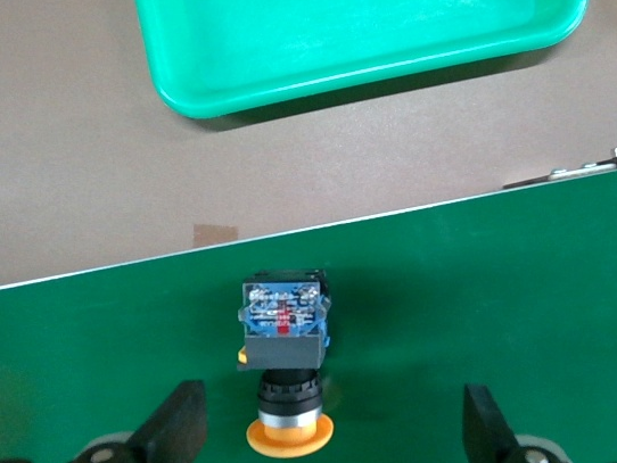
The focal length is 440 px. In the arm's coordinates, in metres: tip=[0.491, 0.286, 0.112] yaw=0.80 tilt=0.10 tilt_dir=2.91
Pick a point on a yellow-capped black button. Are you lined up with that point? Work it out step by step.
Yellow-capped black button: at (285, 357)
Where the gripper would land: (349, 355)
Gap right in the picture ≈ -0.021 m
Gap up in the picture ≈ 0.012 m
Picture right, in the arm's axes = (cos(yaw), sin(yaw)) = (cos(0.80), sin(0.80)) = (0.697, 0.717)
Picture up, in the arm's axes = (-sin(yaw), cos(yaw)) = (-0.717, 0.697)
Move = gap right × picture right + gap up × picture up = -0.021 × (0.697, 0.717) + 0.012 × (-0.717, 0.697) = (-0.023, -0.007) m
Goal = tip + move = (0.491, 0.286) + (-0.023, -0.007) = (0.468, 0.279) m
Length of the move = √((-0.023)² + (-0.007)²) = 0.024 m
Lined up (within 0.02 m)? 0.024 ≥ 0.02, so no
